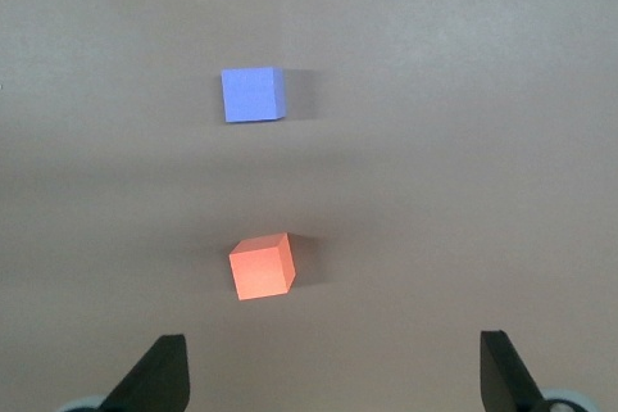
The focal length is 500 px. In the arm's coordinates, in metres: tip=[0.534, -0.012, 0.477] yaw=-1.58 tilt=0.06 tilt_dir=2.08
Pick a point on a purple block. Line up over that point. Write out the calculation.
Purple block: pixel (253, 95)
Where the gripper would land: (373, 152)
Error right in the image ≈ -0.136 m
Error up in the image ≈ 0.075 m
Image right, in the arm's axes = (cos(yaw), sin(yaw)) = (cos(-1.58), sin(-1.58)) = (-0.009, -1.000)
Image up, in the arm's axes = (-sin(yaw), cos(yaw)) = (1.000, -0.009)
Move = error right * image right + error up * image up = -0.136 * (-0.009, -1.000) + 0.075 * (1.000, -0.009) = (0.076, 0.135) m
Goal = tip + move = (0.534, -0.012) + (0.076, 0.135) = (0.610, 0.123) m
Length of the move = sqrt(0.076^2 + 0.135^2) = 0.155 m
Lined up before moving (within 0.02 m)? 0.155 >= 0.02, so no
